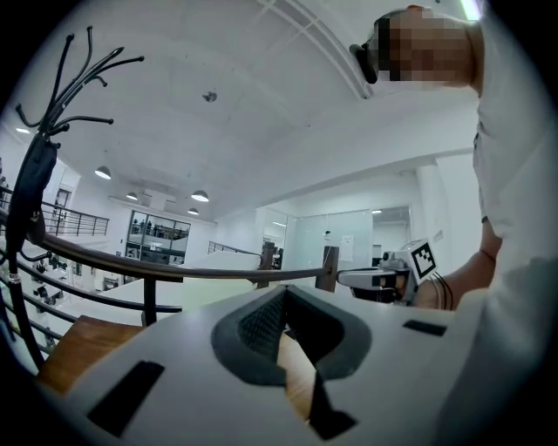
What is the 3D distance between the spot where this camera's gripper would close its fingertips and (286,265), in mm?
4547

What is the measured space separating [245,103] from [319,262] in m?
4.325

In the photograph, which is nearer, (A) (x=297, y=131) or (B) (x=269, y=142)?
(A) (x=297, y=131)

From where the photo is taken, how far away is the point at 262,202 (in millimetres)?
3109

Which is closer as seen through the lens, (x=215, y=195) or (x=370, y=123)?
(x=370, y=123)

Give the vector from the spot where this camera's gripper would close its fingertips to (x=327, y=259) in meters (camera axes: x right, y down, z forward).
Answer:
(0.564, 0.394, 1.441)

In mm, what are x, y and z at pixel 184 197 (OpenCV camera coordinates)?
(-4805, -1290, 5632)

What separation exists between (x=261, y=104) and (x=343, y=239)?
366.4cm

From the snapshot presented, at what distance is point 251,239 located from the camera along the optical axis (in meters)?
3.680

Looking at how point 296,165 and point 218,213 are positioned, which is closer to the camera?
point 296,165

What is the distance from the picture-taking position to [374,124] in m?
1.274

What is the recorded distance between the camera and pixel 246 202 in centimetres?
362.4

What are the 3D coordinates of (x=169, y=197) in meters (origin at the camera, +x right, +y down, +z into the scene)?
(-5.045, -1.174, 4.862)

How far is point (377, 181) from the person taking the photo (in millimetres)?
2913

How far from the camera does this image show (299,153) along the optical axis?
2299mm

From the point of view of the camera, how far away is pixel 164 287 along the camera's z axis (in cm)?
123.7

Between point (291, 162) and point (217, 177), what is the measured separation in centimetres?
342.3

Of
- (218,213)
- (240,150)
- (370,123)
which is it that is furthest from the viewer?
(218,213)

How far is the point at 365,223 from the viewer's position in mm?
3013

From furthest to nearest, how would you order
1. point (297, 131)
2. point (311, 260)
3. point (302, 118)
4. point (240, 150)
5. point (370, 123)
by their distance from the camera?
1. point (311, 260)
2. point (240, 150)
3. point (297, 131)
4. point (302, 118)
5. point (370, 123)

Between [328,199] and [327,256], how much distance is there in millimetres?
2842

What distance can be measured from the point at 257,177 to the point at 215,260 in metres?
2.352

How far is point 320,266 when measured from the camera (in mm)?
3741

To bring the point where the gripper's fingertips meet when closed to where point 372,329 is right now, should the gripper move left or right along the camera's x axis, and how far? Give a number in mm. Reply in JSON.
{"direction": "right", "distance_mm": 33}

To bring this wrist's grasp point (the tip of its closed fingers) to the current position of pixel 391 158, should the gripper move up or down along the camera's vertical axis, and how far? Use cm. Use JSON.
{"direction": "up", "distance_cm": 76.8}

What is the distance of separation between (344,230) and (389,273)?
3.583 meters

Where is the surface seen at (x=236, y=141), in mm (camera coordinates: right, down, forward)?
(-1120, -2065, 2920)
